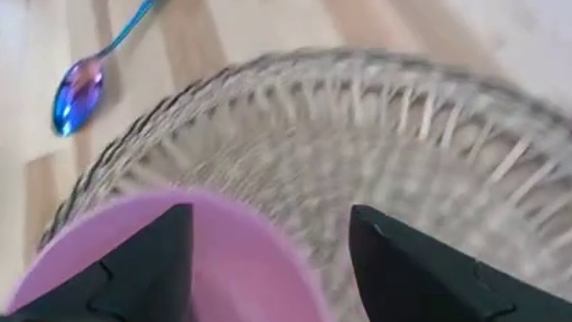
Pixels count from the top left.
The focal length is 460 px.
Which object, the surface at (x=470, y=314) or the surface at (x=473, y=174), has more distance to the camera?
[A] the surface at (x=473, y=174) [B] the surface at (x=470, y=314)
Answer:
[A] the surface at (x=473, y=174)
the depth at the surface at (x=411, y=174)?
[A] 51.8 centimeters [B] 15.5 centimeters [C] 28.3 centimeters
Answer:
[C] 28.3 centimeters
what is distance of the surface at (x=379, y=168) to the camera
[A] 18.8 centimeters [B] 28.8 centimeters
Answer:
[B] 28.8 centimeters
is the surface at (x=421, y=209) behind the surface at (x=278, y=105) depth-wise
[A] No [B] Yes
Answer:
[A] No
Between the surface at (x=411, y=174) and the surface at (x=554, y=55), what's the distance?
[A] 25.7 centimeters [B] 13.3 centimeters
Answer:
[B] 13.3 centimeters
